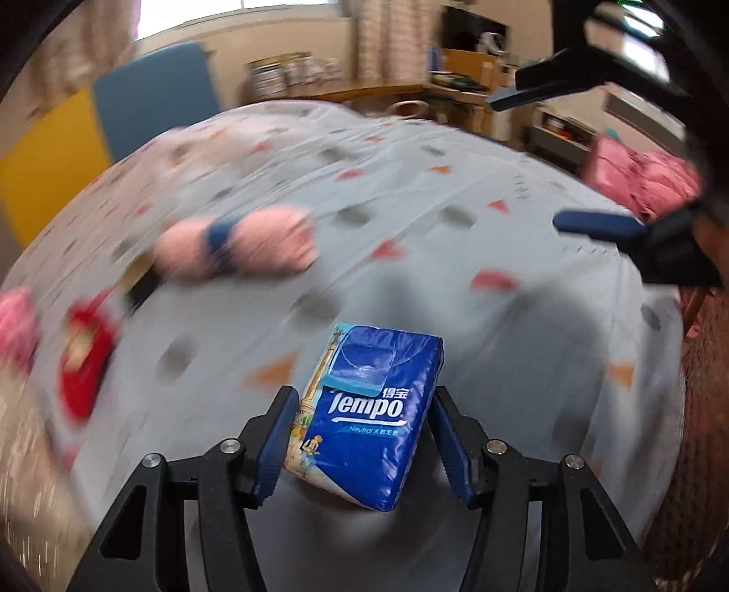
Of the Tempo tissue pack seen at (365, 419) and the tablecloth seen at (433, 205), which sits deeper in the scene? -> That would be the tablecloth.
quick q: the fuzzy rolled pink towel seen at (237, 246) farther from cam than the spot at pixel (530, 446)? Write 1 for yes and 0 for no. -> 1
Which object, the spot at pixel (405, 415) or the spot at pixel (213, 218), has more distance to the camera? -> Farther: the spot at pixel (213, 218)
Distance to the spot at pixel (509, 159) exceeds distance to the spot at pixel (292, 543) by how much? -> About 9.2 inches further away.
the camera and the spot at pixel (314, 152) less than 30 inches apart? Write 1 for yes and 0 for no. -> 1
